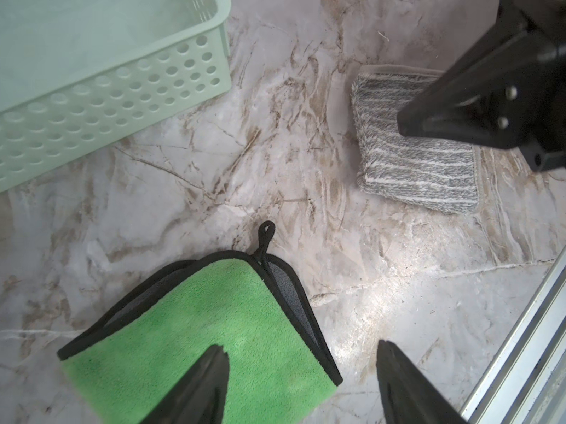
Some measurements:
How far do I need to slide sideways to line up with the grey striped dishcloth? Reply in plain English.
11.8 cm right, approximately.
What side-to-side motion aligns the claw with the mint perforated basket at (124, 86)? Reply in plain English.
Maybe 12.9 cm left.
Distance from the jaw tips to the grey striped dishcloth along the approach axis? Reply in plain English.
17.5 cm in the pointing direction.
